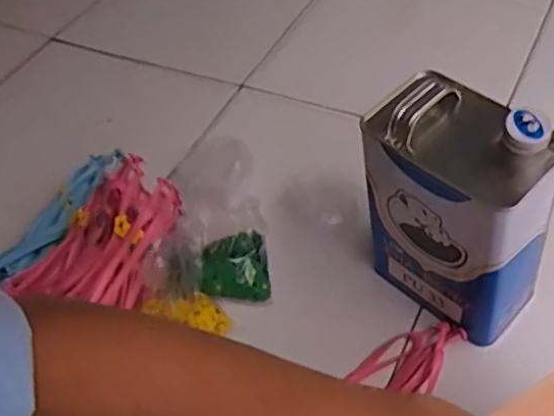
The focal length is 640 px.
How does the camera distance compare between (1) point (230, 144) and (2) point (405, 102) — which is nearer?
(2) point (405, 102)

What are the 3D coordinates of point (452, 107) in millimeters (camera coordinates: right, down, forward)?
(163, -93, 578)

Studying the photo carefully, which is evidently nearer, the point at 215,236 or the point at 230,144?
the point at 215,236

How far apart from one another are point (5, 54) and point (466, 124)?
2.915 ft

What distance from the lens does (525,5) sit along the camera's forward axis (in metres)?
1.064

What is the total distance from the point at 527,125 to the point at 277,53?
644mm

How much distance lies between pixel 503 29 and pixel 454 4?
0.414 ft

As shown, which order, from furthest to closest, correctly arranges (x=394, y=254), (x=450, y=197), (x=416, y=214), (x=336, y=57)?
(x=336, y=57) > (x=394, y=254) > (x=416, y=214) > (x=450, y=197)

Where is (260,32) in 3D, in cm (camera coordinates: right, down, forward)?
(-3.1, -35.1, 127.3)

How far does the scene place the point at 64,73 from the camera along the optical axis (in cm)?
110.0

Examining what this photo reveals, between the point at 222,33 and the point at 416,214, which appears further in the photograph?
the point at 222,33

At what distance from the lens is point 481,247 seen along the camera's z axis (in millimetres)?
542

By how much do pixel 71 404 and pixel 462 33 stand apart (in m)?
0.983

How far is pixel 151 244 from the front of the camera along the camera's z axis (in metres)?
0.733

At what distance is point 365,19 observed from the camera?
3.432 feet

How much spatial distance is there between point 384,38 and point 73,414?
2.954ft

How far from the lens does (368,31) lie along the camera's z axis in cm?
105.5

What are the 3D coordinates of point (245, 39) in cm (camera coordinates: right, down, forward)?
(-6.2, -33.8, 128.1)

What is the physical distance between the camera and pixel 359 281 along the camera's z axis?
768mm

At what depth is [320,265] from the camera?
0.766m

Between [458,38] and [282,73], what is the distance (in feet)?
1.045

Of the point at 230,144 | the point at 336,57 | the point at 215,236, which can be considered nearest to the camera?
the point at 215,236

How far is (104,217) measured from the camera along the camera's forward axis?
2.357 ft
